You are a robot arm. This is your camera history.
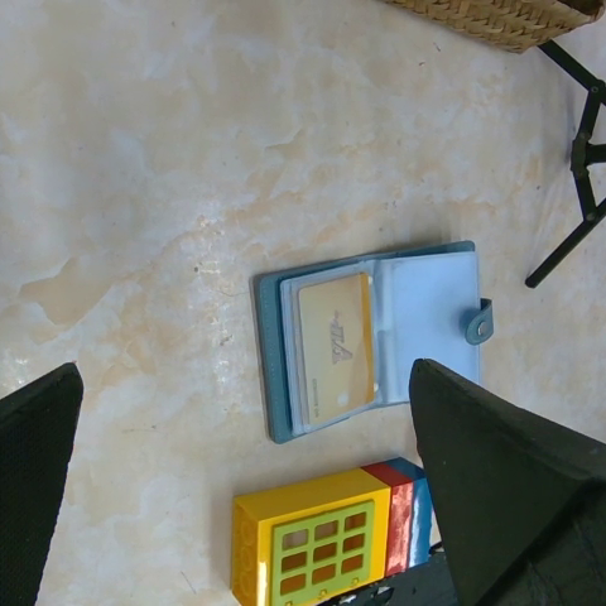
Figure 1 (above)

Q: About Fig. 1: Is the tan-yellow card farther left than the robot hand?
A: nope
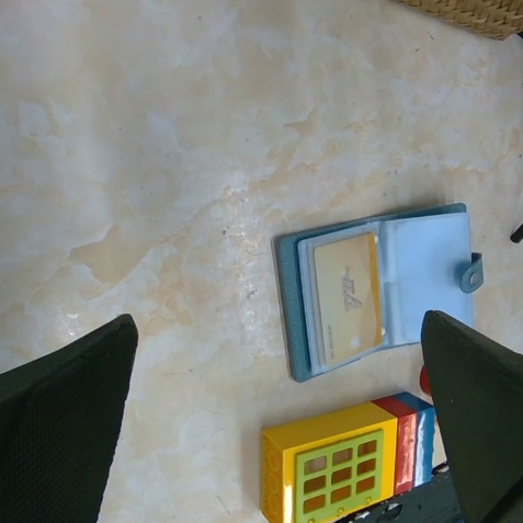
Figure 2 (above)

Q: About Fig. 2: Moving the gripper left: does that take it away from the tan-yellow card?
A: yep
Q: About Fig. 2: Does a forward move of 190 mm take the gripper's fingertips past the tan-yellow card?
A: yep
